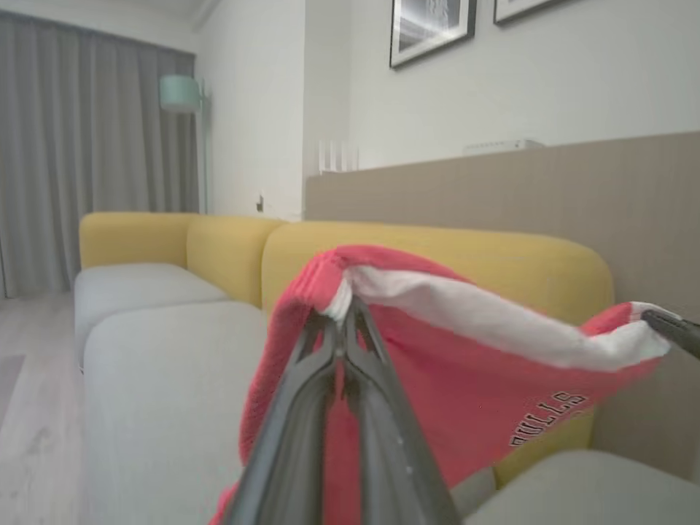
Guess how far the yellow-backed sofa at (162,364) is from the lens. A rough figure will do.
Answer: 76 cm
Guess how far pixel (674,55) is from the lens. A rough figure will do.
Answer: 87 cm
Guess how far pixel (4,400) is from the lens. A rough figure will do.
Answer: 116 cm
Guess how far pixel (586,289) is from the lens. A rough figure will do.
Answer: 66 cm
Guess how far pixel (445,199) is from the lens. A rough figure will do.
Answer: 110 cm
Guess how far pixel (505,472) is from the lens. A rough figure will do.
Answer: 58 cm
